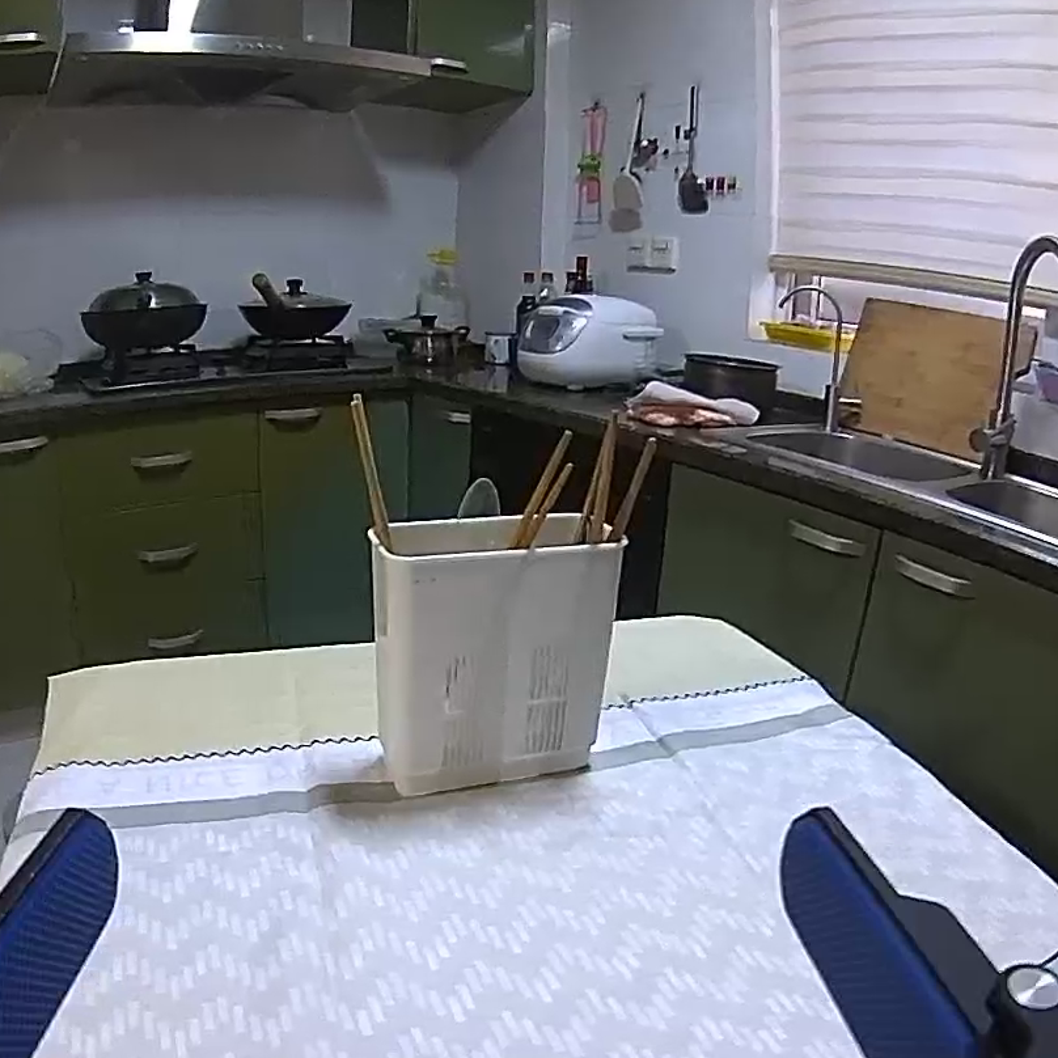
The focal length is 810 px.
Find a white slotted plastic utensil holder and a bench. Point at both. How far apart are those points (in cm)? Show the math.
White slotted plastic utensil holder: pixel (498, 655), depth ≈ 46.4 cm
Bench: pixel (403, 993), depth ≈ 34.2 cm
Offset across the image ≈ 15.8 cm
Depth offset = 46.4 - 34.2 = 12.2 cm
Straight-line distance = √(offset across the image² + depth offset²) = √(15.8² + 12.2²) = 20.0 cm
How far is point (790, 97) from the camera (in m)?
1.503
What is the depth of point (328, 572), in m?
2.059
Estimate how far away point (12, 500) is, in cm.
157.3
